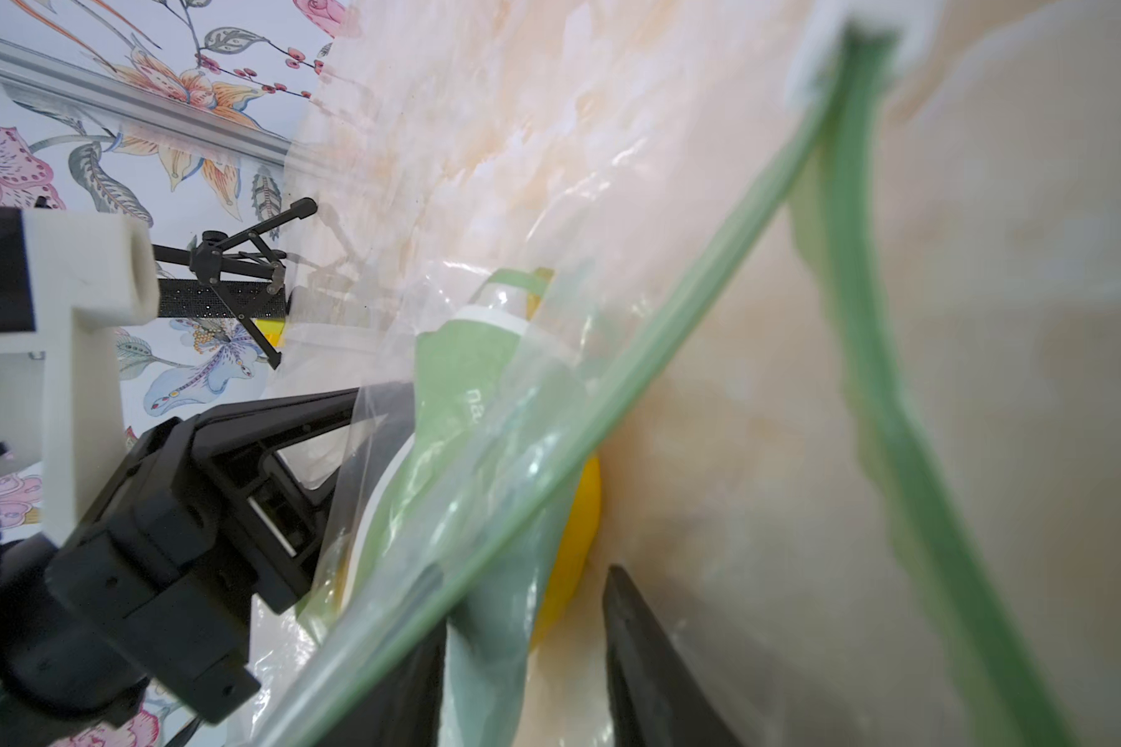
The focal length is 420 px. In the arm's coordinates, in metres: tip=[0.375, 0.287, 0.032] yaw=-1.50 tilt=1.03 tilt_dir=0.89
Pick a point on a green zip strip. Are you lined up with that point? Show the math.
Green zip strip: at (1012, 711)
Going straight down, the gripper lands at: (534, 596)
Offset right in the image ≈ 0.071 m
Offset up in the image ≈ 0.002 m
Image right, in the arm's axes = (cos(yaw), sin(yaw)) = (cos(-1.50), sin(-1.50)) = (0.071, -0.997)
Image up, in the arm's axes = (-sin(yaw), cos(yaw)) = (0.997, 0.071)
Move = offset right × image right + offset up × image up = 0.071 × (0.071, -0.997) + 0.002 × (0.997, 0.071) = (0.007, -0.071) m
New position = tip + move = (0.375, 0.287) + (0.007, -0.071) = (0.382, 0.216) m
Length of the move = √(0.007² + (-0.071)²) = 0.071 m
Lined up (within 0.02 m)? 0.071 ≥ 0.02, so no
